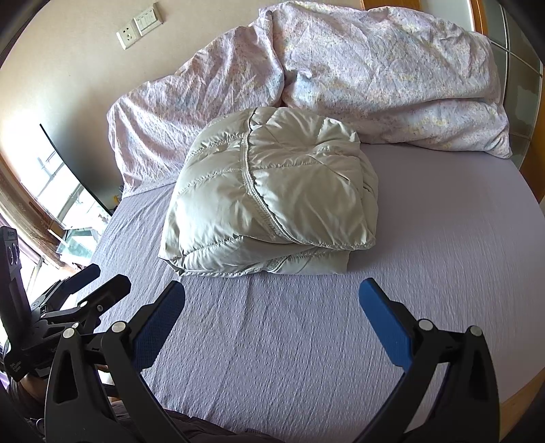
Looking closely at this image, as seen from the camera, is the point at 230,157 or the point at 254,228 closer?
the point at 254,228

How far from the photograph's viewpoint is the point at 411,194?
281 millimetres

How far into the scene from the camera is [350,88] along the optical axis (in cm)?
38.4

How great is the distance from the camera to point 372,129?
1.408ft

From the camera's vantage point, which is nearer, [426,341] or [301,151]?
[426,341]

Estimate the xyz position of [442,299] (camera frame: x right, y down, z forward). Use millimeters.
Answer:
(211, 94, 178)

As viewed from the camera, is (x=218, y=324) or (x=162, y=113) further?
(x=162, y=113)

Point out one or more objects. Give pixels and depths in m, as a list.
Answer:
- lilac textured bedsheet (442, 238): 0.217 m

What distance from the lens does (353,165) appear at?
23.4 centimetres

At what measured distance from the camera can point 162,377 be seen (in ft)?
0.66

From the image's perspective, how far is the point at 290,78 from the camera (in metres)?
0.43

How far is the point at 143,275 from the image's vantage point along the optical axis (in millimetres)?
333

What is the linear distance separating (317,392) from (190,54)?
819 millimetres

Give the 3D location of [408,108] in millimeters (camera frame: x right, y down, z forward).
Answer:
(331, -271, 365)

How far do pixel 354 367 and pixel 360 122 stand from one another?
49.6 centimetres

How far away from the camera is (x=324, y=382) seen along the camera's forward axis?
0.540 ft

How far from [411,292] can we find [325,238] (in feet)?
0.42

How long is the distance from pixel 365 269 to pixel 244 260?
146 mm
